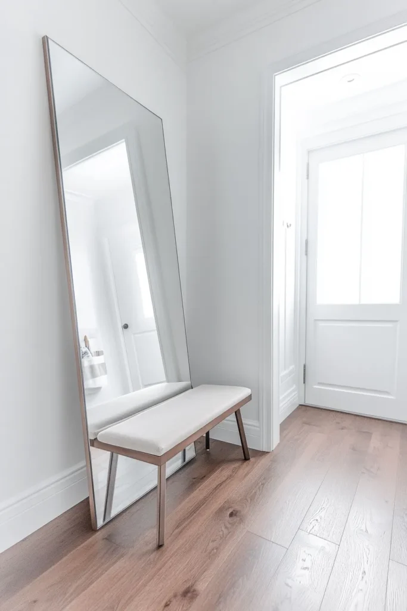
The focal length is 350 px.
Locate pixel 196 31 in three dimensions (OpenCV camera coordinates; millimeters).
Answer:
(-45, -1720, 2189)

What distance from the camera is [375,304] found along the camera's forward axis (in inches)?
99.7

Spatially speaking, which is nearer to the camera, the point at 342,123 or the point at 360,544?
the point at 360,544

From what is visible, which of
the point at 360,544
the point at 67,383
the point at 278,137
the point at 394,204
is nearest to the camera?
the point at 360,544

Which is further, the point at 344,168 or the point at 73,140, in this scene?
the point at 344,168

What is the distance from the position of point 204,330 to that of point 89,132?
128cm

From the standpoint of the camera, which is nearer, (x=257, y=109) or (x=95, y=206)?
(x=95, y=206)

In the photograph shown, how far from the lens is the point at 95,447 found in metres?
1.40

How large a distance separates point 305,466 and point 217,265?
124 centimetres

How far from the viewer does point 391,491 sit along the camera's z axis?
161 cm

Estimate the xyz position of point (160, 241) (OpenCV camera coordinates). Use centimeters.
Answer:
(-24, -35, 194)

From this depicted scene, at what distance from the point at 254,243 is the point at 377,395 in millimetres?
1500

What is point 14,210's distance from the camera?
1.29m

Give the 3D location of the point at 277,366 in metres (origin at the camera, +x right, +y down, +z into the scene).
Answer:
(0.45, 0.36, 2.10)

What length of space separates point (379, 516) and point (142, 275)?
1493 mm

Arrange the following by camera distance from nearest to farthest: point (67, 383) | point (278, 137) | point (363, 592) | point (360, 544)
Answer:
point (363, 592)
point (360, 544)
point (67, 383)
point (278, 137)

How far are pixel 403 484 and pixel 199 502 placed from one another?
0.99m

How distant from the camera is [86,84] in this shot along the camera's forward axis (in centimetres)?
154

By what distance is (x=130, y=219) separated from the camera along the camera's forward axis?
1.74 meters

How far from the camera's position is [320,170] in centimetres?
272

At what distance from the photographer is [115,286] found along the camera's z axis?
1608 millimetres

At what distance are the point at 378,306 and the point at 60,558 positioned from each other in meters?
2.36

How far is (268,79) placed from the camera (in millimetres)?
1970
